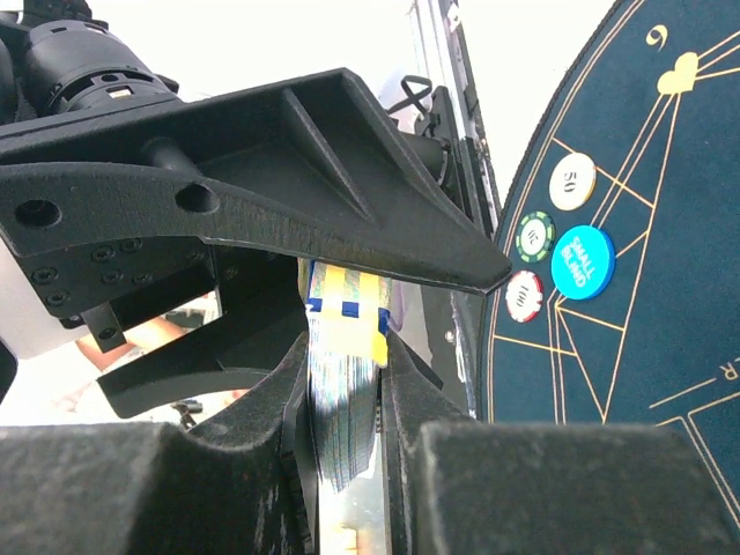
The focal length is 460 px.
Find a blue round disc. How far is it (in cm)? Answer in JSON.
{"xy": [584, 257], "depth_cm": 30.2}
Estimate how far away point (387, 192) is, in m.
0.128
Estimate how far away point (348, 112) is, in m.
0.141
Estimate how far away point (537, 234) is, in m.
0.351
